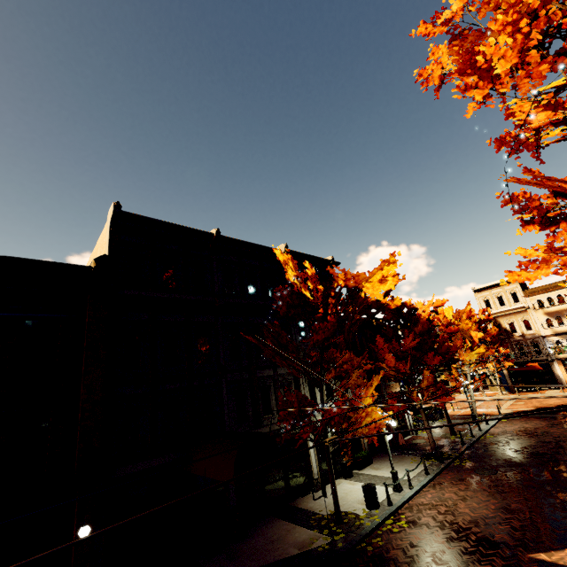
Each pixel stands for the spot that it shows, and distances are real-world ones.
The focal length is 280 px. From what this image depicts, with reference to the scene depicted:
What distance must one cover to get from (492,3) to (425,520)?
1699cm

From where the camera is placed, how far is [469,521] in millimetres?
10578

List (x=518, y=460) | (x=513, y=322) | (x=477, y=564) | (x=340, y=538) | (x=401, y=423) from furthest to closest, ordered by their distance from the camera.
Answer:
1. (x=513, y=322)
2. (x=401, y=423)
3. (x=518, y=460)
4. (x=340, y=538)
5. (x=477, y=564)

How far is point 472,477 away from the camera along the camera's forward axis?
556 inches

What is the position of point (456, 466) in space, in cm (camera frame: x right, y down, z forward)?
(970, 1024, 1588)

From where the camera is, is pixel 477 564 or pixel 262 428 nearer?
pixel 477 564

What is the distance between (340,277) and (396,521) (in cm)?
1000

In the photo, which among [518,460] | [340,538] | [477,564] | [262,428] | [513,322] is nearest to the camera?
[477,564]

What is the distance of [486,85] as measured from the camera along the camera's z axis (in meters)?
6.46

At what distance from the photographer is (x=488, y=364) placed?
3566 centimetres

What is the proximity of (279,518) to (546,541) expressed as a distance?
9.60 m

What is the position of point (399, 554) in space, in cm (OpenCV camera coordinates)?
(382, 895, 938)

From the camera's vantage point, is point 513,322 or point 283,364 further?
point 513,322

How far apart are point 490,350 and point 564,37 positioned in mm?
23108

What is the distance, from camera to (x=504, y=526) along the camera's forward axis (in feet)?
32.6

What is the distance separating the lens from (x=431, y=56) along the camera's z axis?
10727mm

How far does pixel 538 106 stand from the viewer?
7.44 meters

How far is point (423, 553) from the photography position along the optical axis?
9242 millimetres

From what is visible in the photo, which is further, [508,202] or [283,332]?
[283,332]

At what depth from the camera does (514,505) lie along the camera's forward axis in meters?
11.1

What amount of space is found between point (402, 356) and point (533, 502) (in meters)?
9.52

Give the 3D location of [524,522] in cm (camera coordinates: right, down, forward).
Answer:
(850, 844, 1002)

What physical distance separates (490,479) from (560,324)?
32.4 m
